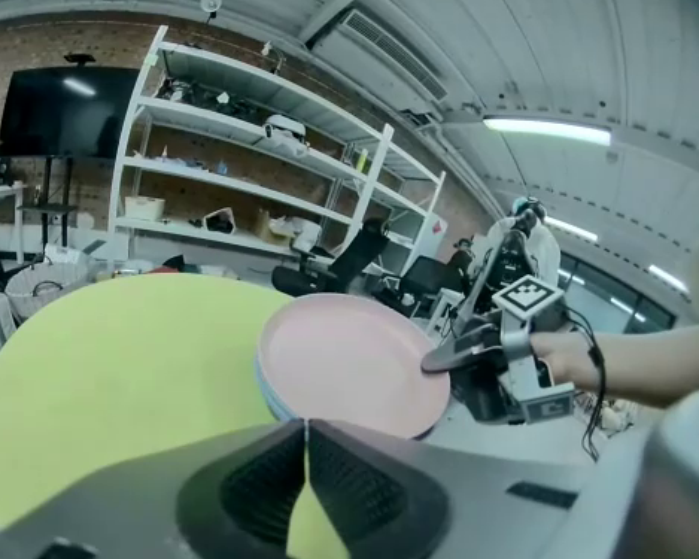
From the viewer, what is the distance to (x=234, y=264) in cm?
218.8

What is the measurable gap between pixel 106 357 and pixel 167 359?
7.1cm

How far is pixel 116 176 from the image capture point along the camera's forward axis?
947 millimetres

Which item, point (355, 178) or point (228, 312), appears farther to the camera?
point (355, 178)

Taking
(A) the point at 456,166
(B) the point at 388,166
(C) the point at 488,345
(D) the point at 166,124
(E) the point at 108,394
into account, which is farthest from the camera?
(A) the point at 456,166

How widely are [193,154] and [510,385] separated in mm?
2466

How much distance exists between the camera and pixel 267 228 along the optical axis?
5.749 ft

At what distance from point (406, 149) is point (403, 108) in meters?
0.613

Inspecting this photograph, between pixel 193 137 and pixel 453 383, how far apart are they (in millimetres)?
2469

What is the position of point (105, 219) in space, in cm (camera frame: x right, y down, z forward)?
(-216.3, -64.7, 132.4)

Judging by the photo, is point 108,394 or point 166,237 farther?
point 166,237

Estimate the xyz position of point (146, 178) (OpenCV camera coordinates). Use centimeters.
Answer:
(-172.7, -98.1, 145.2)

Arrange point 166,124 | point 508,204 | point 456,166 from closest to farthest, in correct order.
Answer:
point 166,124
point 456,166
point 508,204

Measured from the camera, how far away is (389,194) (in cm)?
225.1

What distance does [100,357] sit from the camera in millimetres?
142

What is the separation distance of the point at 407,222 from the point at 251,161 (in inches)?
76.61

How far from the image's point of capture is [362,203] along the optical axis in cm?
212.0

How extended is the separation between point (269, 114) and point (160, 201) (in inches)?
51.43

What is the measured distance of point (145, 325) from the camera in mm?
222

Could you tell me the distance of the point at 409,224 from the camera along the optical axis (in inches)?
113.14

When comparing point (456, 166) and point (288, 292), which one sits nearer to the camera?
point (288, 292)

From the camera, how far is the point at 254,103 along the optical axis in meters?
1.728

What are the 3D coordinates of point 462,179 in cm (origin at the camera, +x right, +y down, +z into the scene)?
(191.6, -168.5, 360.5)
